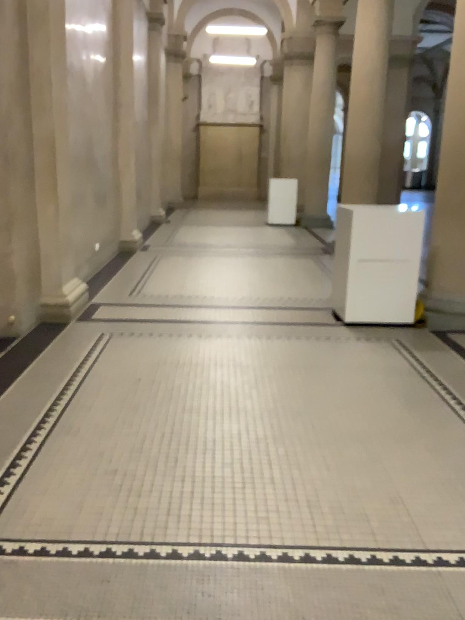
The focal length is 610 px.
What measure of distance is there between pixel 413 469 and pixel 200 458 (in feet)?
3.24

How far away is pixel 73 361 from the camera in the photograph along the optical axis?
416cm

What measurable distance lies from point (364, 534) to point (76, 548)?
1078 mm

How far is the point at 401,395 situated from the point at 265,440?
109 cm

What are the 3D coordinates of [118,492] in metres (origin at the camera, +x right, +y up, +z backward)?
(-0.48, -0.77, -2.57)

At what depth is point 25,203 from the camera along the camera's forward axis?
4659 mm

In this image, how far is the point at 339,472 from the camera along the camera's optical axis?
110 inches

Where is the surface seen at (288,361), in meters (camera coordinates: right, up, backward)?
(0.39, -0.36, -4.29)

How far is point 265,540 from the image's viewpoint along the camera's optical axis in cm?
227

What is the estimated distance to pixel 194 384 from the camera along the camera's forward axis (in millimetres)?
3812

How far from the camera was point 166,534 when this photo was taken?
2290 mm

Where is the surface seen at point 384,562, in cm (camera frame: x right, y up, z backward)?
(54, -90, -217)

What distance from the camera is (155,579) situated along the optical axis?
204 centimetres

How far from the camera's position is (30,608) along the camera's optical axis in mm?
1897

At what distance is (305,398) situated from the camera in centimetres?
365
